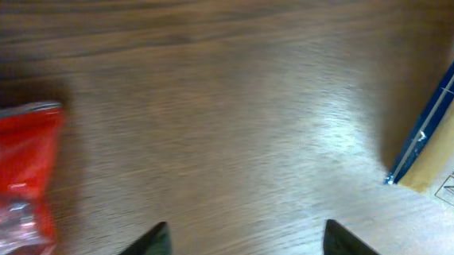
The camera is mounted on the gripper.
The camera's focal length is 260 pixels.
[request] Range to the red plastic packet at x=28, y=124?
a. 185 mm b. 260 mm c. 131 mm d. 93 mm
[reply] d
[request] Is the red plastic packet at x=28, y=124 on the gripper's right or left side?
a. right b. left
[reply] b
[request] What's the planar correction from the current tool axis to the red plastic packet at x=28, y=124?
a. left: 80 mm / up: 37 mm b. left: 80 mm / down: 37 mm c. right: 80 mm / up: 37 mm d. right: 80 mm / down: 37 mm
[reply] a
